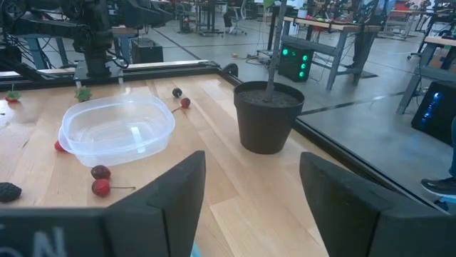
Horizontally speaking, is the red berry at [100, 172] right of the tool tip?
No

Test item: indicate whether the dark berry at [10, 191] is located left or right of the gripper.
Left

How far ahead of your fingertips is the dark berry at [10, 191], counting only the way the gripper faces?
5.5 inches

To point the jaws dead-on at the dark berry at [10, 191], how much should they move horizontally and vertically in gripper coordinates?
10.9 inches to the left and 4.5 inches down

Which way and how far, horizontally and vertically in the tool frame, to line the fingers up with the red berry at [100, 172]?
7.3 inches to the left and 4.4 inches down

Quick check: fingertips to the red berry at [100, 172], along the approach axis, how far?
7.1 inches

